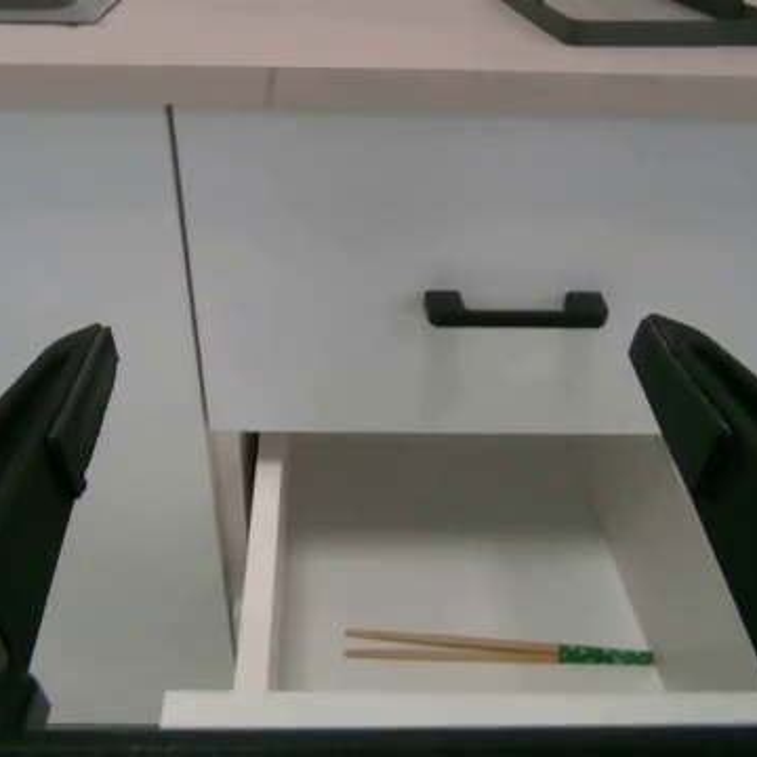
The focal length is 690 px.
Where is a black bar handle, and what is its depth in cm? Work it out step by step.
Position in the image: (518, 312)
Endpoints: (425, 310), (608, 310)
Size in the image = 608 - 425 = 183 px
True size ≈ 10.3 cm
Depth = focal length × true size / size in the image = 690 × 10.3 / 183 = 38.8 cm
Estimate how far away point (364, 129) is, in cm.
33.0
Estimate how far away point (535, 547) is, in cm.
59.6
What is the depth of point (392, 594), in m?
0.557
